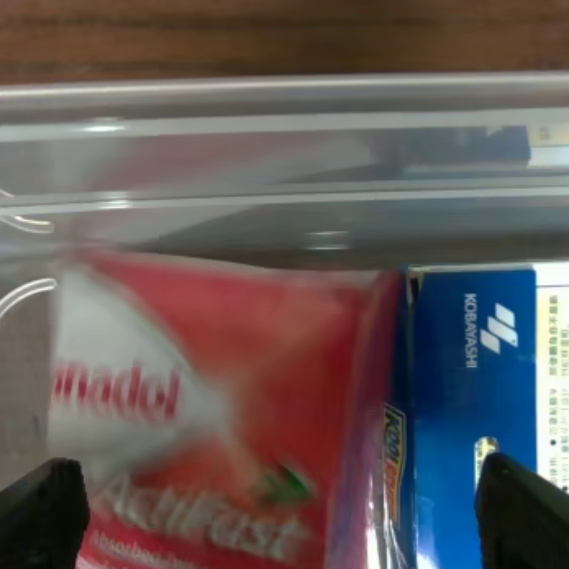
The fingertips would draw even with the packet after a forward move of 0.021 m.
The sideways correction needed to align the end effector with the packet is 0.008 m to the left.
